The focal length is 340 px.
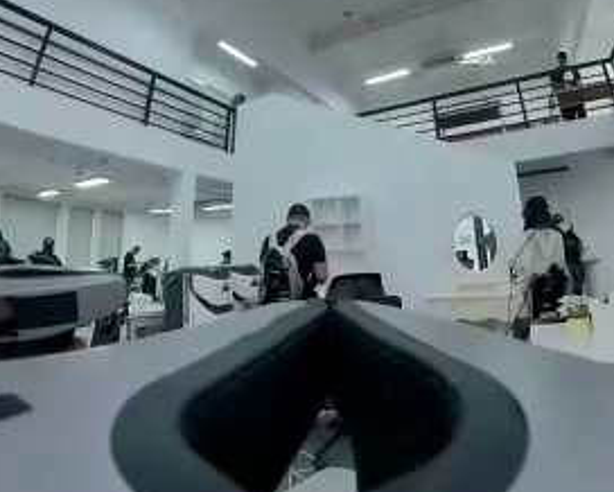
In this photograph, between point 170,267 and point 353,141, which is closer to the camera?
point 353,141

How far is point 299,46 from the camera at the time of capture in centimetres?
649.4

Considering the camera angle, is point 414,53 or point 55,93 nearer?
point 55,93

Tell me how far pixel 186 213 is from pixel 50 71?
2.404m

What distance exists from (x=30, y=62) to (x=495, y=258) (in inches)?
209.06

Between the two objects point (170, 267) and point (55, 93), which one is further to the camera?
point (170, 267)

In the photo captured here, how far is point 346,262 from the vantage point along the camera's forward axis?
394.8 centimetres

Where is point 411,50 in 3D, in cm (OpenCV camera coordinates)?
(247.0, -445.4, 673.3)

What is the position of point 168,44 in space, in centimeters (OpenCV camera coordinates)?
(-217.2, -287.1, 427.8)

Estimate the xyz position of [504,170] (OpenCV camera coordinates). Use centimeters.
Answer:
(208.4, -69.7, 318.3)

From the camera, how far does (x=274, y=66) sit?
610.5 centimetres

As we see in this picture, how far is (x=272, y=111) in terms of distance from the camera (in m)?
4.599

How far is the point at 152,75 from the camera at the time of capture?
13.012ft

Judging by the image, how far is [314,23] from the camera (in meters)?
5.944

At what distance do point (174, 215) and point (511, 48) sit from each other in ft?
26.142

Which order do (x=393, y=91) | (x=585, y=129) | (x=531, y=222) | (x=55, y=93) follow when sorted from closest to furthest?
(x=531, y=222) → (x=55, y=93) → (x=585, y=129) → (x=393, y=91)

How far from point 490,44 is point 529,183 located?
152.13 inches

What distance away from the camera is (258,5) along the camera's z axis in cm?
533.2

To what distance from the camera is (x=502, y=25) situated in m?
5.492

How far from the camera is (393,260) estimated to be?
12.166 ft

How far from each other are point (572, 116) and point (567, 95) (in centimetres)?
33.9

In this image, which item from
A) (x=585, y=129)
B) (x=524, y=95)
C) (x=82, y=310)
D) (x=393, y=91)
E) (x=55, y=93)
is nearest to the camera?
(x=82, y=310)

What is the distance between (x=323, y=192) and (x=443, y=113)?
2.841m
